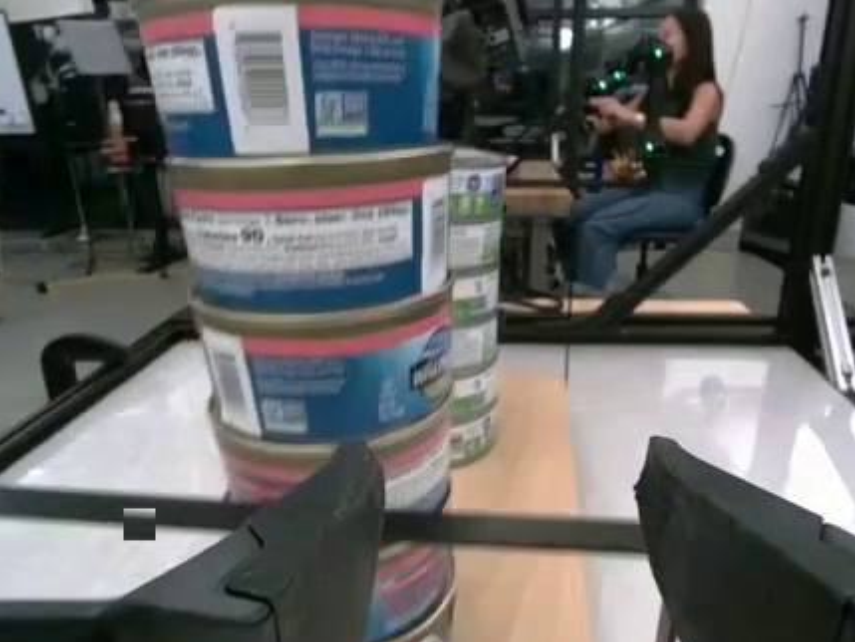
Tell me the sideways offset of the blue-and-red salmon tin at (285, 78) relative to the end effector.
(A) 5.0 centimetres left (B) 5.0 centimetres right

A

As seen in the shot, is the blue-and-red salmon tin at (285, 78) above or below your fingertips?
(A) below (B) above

B

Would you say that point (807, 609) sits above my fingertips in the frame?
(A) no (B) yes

A

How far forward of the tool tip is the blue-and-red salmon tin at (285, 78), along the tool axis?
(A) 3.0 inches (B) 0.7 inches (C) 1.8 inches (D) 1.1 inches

A

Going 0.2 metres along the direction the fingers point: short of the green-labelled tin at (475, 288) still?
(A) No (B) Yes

B

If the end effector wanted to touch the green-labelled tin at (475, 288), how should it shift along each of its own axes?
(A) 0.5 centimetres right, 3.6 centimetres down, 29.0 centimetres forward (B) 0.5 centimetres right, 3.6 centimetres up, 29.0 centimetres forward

A

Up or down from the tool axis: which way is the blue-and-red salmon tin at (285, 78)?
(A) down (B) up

B

